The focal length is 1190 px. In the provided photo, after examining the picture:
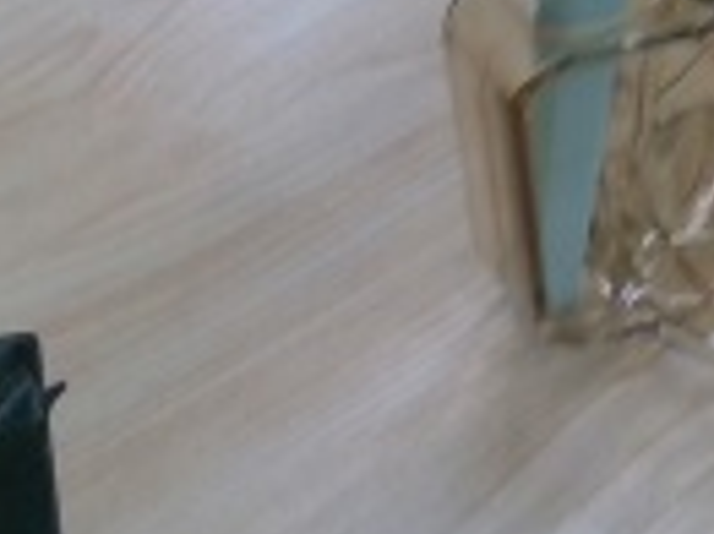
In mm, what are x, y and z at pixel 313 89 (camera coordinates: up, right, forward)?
(40, -9, 273)

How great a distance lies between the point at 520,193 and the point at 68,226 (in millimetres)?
114

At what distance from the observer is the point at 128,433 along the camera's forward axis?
0.729 feet

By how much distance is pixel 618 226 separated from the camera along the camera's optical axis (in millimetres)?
202

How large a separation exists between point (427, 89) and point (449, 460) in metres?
0.094

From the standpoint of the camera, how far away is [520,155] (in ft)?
0.554

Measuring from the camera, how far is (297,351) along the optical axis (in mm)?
231

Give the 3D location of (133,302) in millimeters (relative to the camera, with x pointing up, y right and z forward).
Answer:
(-7, -44, 240)

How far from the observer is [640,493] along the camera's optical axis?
209 millimetres

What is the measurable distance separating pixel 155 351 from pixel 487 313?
65 millimetres

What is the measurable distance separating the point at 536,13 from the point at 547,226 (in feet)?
0.121

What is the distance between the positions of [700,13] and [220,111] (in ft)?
0.443

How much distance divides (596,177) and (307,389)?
0.241 feet

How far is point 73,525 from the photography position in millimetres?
212

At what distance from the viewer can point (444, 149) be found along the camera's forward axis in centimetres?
26.1

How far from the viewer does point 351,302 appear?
9.35 inches

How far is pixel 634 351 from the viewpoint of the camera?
227 mm

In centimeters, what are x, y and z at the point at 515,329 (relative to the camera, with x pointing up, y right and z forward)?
(-1.3, 3.1, 23.1)
